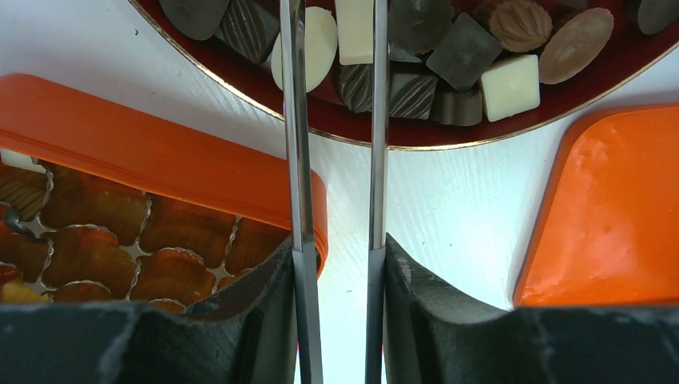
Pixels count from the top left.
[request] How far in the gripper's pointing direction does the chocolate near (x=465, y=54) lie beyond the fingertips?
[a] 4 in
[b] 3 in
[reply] b
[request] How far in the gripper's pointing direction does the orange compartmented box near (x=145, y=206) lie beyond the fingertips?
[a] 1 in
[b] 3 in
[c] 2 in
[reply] a
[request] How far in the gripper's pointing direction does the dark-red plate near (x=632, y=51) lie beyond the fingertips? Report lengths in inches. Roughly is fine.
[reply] 3 in.
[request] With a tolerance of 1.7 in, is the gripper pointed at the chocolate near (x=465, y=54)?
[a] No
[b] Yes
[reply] a
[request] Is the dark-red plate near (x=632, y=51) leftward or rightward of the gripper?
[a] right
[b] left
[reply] a
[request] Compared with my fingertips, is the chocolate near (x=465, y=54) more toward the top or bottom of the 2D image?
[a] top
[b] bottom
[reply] a
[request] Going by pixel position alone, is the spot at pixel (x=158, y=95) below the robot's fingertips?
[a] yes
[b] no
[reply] b
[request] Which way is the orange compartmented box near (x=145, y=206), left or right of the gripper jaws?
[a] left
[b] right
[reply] a
